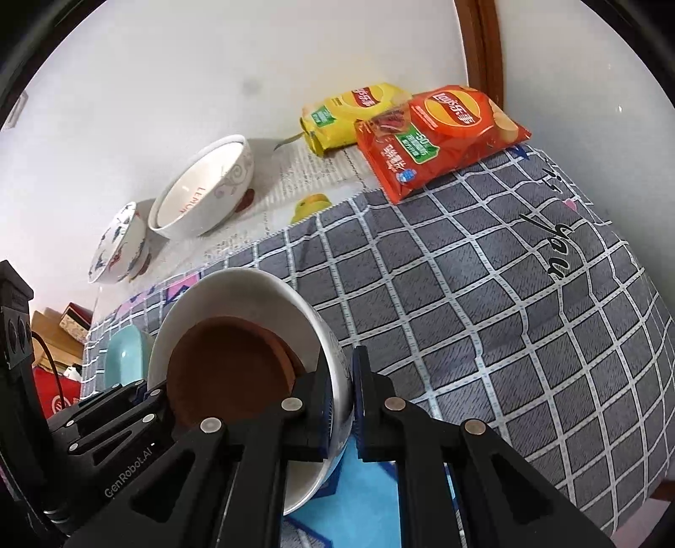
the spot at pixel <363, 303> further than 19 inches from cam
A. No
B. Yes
A
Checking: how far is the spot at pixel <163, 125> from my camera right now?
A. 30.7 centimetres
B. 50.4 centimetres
A
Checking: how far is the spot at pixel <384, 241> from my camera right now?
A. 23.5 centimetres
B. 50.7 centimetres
A
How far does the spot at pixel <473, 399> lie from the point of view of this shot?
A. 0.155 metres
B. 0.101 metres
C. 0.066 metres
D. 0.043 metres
A
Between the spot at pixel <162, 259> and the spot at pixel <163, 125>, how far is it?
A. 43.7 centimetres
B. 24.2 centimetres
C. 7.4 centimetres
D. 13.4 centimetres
B
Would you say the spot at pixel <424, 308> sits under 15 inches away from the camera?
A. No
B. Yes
B
